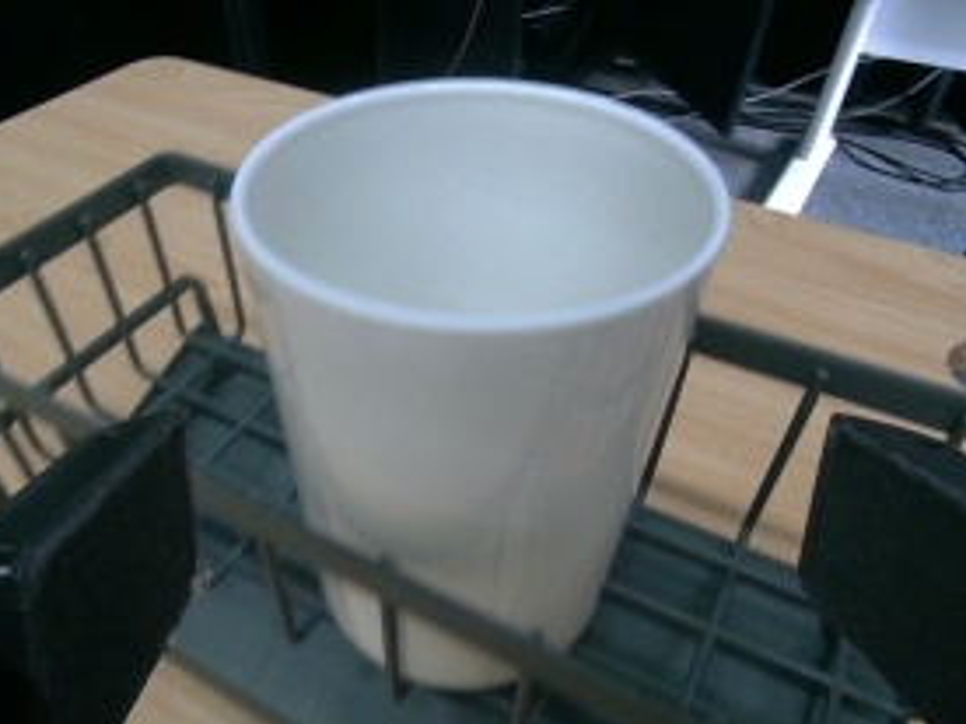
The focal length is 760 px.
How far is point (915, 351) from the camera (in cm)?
31.2
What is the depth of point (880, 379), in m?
0.151
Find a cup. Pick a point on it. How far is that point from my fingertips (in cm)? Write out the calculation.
Where the fingertips would meet: pixel (482, 463), depth ~ 11.2 cm
Cup: pixel (481, 218), depth ~ 14.8 cm
Forward = object depth - fingertip depth = 14.8 - 11.2 = 3.6 cm
Right of the fingertips ~ 0.3 cm
Down from the fingertips ~ -4.5 cm
Straight-line distance = sqrt(forward**2 + right**2 + down**2) = sqrt(3.6**2 + 0.3**2 + (-4.5)**2) = 5.8 cm
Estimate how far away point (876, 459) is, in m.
0.080
